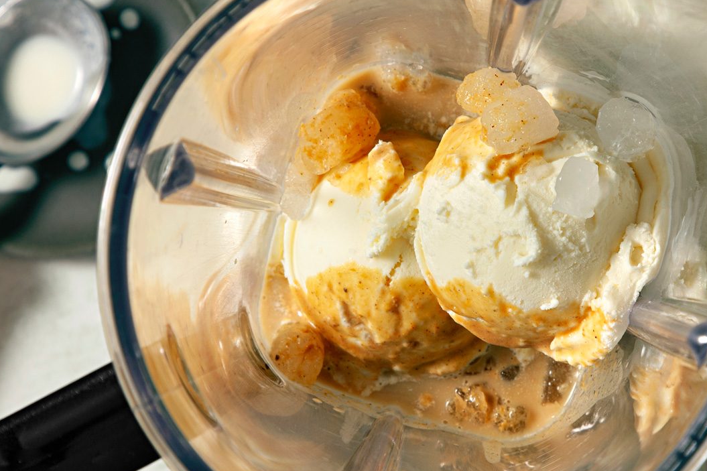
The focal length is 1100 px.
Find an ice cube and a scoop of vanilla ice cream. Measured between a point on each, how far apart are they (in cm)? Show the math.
Ice cube: pixel (340, 130), depth: about 32.0 cm
Scoop of vanilla ice cream: pixel (537, 242), depth: about 29.1 cm
Offset across the image: about 6.3 cm
Depth offset = 32.0 - 29.1 = 2.9 cm
Distance = sqrt(offset across the image^2 + depth offset^2) = sqrt(6.3^2 + 2.9^2) = 6.9 cm
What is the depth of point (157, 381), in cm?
28.0
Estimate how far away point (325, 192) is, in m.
0.325
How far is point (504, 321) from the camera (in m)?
0.301
